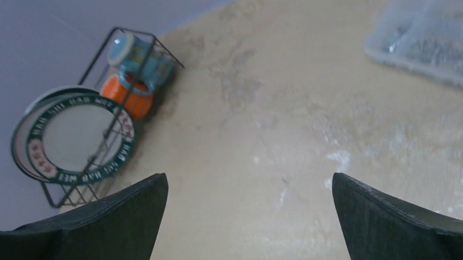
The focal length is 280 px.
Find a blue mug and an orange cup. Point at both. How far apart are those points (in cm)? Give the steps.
Blue mug: pixel (130, 49), depth: about 59.0 cm
Orange cup: pixel (138, 105), depth: about 62.9 cm
Difference across the image: about 11.7 cm
Depth difference = 62.9 - 59.0 = 3.9 cm
Distance = sqrt(difference across the image^2 + depth difference^2) = sqrt(11.7^2 + 3.9^2) = 12.3 cm
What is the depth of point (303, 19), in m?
0.531
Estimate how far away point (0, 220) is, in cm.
67.0
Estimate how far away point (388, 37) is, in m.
0.373
